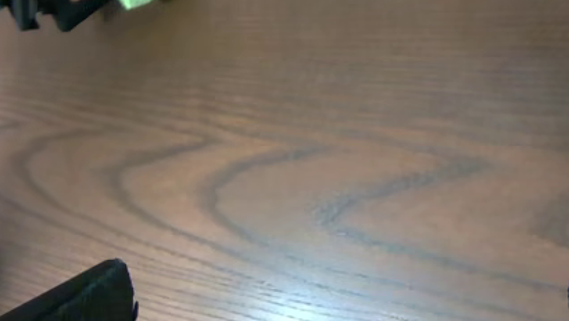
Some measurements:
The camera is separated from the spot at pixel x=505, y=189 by 25.6 centimetres.
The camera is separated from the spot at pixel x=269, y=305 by 31.3 centimetres.
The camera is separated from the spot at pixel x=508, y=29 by 26.7 centimetres.
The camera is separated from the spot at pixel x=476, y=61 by 27.4 centimetres.
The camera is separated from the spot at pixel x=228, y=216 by 33.8 centimetres.
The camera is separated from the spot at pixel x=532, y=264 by 24.5 centimetres.
